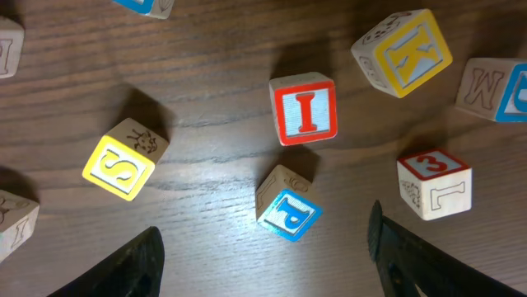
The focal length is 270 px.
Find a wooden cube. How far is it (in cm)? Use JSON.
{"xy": [302, 91], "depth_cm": 13.0}
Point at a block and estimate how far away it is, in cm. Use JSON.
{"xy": [130, 148], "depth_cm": 13.7}
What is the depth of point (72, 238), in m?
0.19
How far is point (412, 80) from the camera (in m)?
0.13
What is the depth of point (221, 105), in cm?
16.1
